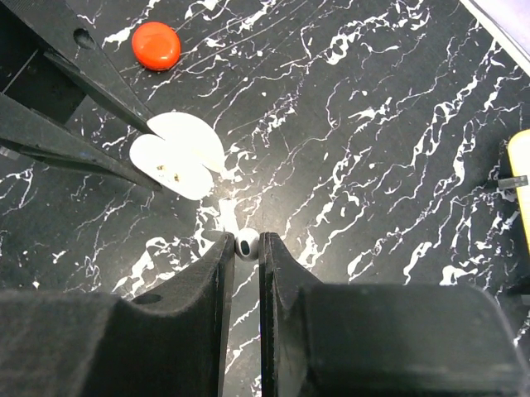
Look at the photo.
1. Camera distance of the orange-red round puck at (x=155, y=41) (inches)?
13.3 in
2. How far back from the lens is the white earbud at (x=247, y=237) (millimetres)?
144 mm
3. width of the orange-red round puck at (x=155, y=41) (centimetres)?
4.8 cm
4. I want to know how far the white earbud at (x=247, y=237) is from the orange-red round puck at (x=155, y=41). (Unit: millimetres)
287 mm
